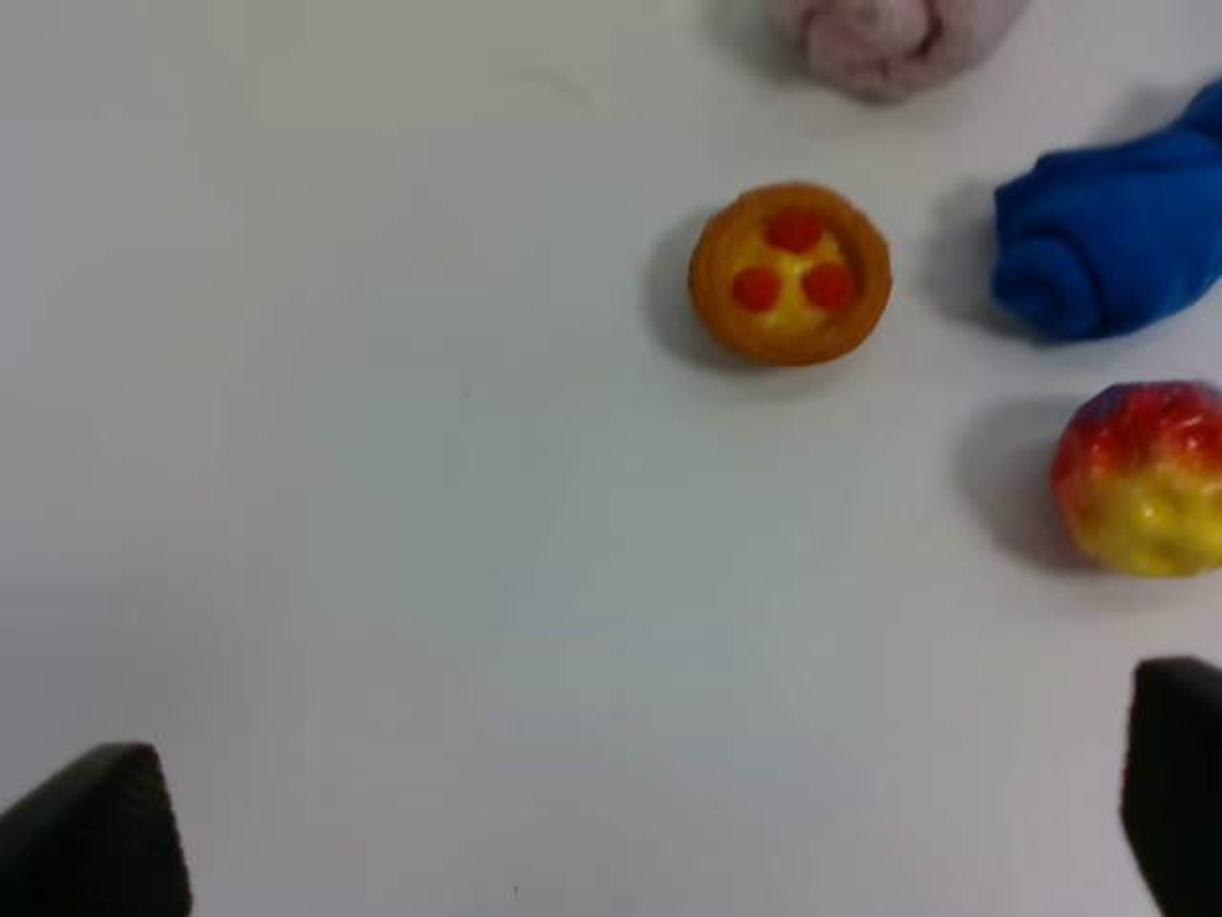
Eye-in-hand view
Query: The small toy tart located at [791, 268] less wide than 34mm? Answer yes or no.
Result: No.
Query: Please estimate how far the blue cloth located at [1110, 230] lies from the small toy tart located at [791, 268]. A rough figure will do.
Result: About 105mm.
